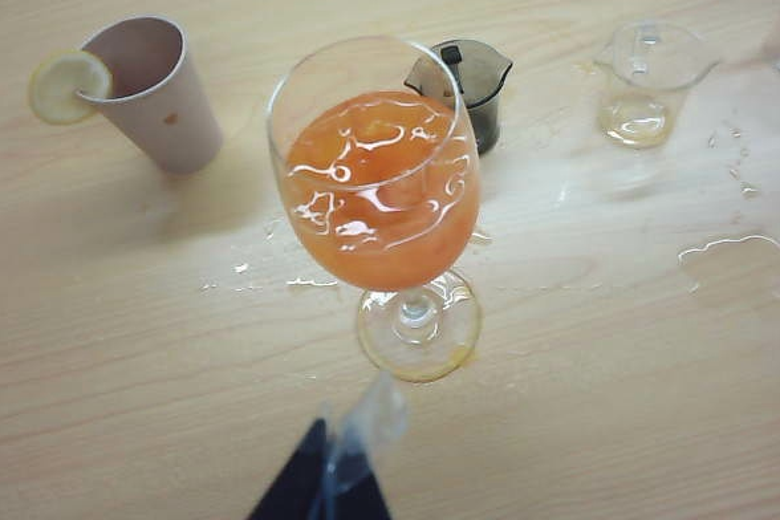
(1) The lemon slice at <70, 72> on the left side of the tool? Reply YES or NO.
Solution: YES
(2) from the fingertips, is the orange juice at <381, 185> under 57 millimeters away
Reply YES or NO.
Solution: NO
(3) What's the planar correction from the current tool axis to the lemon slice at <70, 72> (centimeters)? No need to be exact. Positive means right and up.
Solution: [-19, -3]
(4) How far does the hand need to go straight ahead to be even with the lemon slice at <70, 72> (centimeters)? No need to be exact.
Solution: 29
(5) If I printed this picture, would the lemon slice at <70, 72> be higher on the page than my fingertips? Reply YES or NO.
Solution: YES
